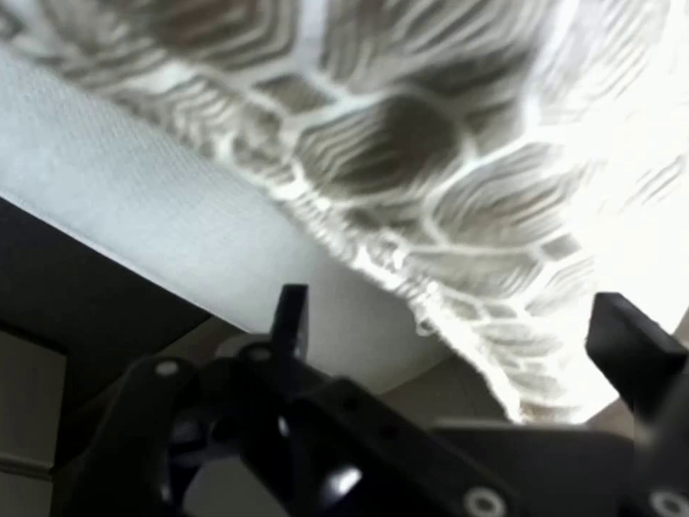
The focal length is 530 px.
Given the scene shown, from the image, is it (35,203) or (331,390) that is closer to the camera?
(331,390)

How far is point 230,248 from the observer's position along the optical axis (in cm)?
49.7

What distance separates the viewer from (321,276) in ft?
1.818

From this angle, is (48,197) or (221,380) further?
(48,197)

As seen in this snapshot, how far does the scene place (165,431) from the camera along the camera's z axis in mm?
90

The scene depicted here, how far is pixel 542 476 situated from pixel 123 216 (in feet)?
1.403

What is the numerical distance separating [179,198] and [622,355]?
14.91 inches

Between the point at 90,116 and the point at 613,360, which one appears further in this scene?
the point at 90,116

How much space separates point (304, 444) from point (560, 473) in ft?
0.141

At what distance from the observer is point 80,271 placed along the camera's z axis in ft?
3.742

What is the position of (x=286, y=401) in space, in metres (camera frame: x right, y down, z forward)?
(-0.011, 0.026, 0.096)

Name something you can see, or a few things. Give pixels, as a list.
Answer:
- honeycomb-patterned throw pillow (502, 194)

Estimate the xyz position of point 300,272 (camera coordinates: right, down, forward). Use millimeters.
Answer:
(-46, 14, 542)

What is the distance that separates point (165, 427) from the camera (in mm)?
90

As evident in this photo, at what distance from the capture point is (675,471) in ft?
0.249

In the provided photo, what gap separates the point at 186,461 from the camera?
0.107m

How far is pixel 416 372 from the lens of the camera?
2.441 feet

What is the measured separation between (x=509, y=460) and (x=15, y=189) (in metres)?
0.437
